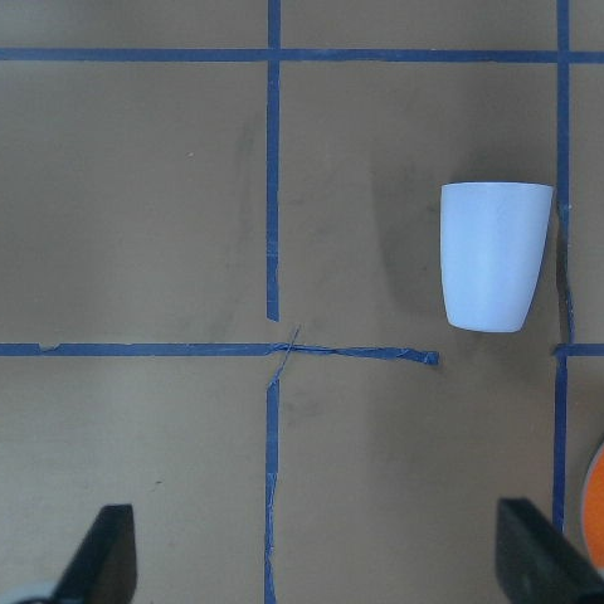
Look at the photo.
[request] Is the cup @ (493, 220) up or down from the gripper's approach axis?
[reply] up
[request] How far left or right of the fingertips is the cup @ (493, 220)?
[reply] 14.4 cm to the right
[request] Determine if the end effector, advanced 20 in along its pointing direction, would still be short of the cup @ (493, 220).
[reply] no
